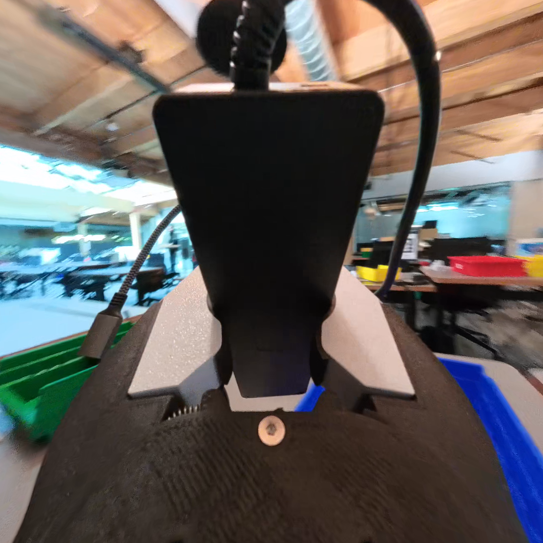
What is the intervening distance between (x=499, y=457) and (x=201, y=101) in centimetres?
41.6

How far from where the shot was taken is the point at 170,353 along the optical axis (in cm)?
7.0

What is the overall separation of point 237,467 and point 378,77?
186.72 inches

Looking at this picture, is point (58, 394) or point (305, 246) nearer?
point (305, 246)

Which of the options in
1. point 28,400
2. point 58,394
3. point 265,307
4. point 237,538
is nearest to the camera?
point 237,538

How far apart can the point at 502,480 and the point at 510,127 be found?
7.245m

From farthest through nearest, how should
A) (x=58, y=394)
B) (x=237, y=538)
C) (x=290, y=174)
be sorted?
(x=58, y=394) > (x=290, y=174) > (x=237, y=538)

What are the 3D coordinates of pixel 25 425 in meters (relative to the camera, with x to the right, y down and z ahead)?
(-0.375, 0.234, 0.347)

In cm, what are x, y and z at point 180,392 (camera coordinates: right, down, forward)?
(-2.5, 3.3, 6.2)

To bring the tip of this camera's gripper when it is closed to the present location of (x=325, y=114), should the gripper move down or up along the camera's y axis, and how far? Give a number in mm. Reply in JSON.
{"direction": "up", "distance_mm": 20}

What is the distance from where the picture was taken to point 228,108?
4.9cm

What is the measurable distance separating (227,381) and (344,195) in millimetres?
72

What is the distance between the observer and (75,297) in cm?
420.5

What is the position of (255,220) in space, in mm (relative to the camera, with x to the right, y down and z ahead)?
(-5, -15, 66)

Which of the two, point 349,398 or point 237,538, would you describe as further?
point 349,398

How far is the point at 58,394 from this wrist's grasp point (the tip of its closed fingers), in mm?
441

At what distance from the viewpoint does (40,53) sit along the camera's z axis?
2.756m

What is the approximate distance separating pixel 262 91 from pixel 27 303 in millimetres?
1996

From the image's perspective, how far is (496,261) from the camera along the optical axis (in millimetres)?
1407

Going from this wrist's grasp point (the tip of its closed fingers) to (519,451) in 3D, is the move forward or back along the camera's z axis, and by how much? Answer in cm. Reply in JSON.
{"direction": "forward", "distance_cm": 7.1}

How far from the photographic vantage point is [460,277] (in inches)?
56.30

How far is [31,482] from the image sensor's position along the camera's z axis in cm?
30.2

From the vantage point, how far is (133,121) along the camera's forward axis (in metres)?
4.265

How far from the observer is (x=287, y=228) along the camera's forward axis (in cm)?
6.8

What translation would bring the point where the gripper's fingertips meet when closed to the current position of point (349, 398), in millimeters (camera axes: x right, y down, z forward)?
(23, 51, -86)

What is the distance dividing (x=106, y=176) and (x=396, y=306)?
607.8 centimetres
